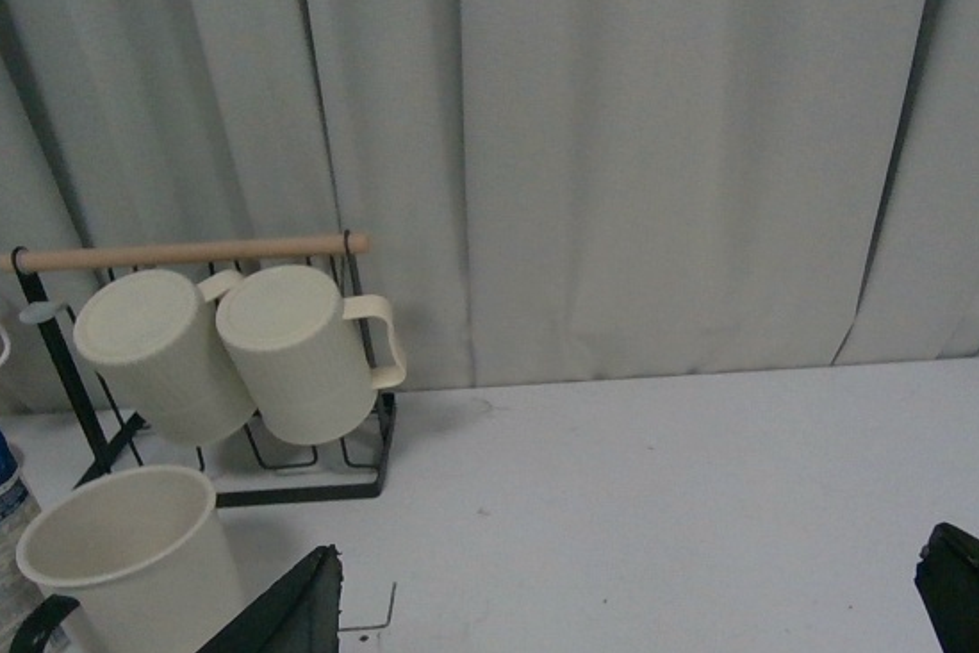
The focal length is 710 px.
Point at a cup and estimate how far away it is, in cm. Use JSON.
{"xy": [287, 329], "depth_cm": 41.7}
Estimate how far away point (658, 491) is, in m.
0.517
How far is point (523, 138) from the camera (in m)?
0.505
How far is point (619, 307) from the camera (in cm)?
60.4
